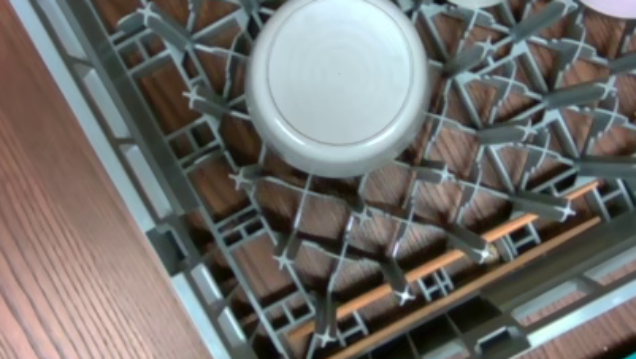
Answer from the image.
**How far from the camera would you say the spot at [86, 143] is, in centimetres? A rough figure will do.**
39 cm

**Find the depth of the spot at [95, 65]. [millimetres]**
328 mm

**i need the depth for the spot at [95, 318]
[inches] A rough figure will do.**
16 in

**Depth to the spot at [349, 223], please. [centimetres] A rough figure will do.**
37 cm

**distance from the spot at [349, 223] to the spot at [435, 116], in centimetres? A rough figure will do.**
10 cm

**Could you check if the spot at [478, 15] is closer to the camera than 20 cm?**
no

